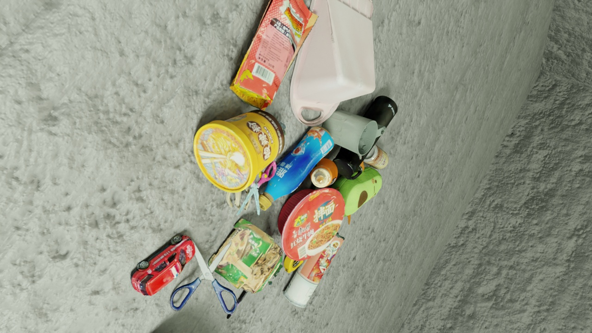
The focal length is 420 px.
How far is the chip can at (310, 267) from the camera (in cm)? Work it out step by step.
Edge pixels: (337, 234), (294, 305)
Physical size across the line of sight ≈ 22.1 cm
Size in the image = √((337 - 294)² + (305 - 234)²) = 83 px
Depth = focal length × physical size / size in the image = 420 × 22.1 / 83 = 111.8 cm
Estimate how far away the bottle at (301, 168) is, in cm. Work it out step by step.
Edge pixels: (327, 131), (260, 207)
Physical size across the line of sight ≈ 21.4 cm
Size in the image = √((327 - 260)² + (207 - 131)²) = 101 px
Depth = focal length × physical size / size in the image = 420 × 21.4 / 101 = 89.0 cm
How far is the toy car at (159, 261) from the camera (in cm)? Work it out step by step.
Edge pixels: (133, 288), (193, 242)
Physical size across the line of sight ≈ 12.8 cm
Size in the image = √((193 - 133)² + (288 - 242)²) = 76 px
Depth = focal length × physical size / size in the image = 420 × 12.8 / 76 = 70.7 cm
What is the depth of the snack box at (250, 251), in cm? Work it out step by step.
Edge pixels: (224, 240), (273, 276)
Physical size across the line of sight ≈ 12.6 cm
Size in the image = √((273 - 224)² + (276 - 240)²) = 61 px
Depth = focal length × physical size / size in the image = 420 × 12.6 / 61 = 86.8 cm
